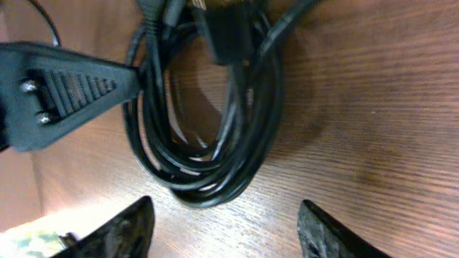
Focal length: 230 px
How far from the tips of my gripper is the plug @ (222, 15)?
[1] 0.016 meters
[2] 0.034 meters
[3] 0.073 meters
3
